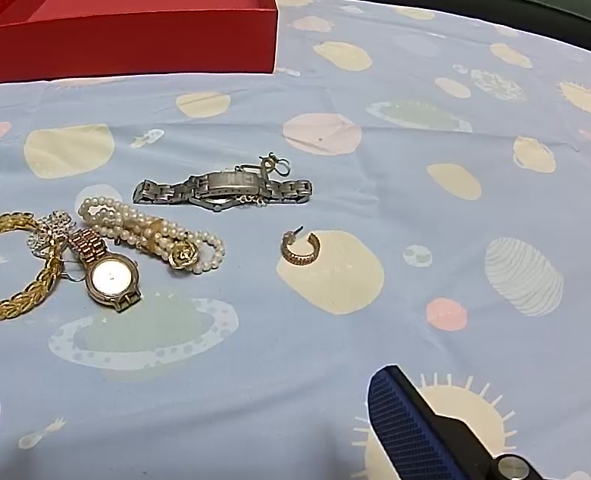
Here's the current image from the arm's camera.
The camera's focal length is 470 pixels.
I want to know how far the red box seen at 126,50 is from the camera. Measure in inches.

11.2 in

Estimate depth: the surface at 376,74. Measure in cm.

33.2 cm

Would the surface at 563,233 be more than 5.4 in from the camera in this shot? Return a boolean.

True

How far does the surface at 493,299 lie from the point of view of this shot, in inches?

8.0 in

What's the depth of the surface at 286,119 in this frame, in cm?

27.7 cm

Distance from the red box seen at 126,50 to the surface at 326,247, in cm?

19.7 cm

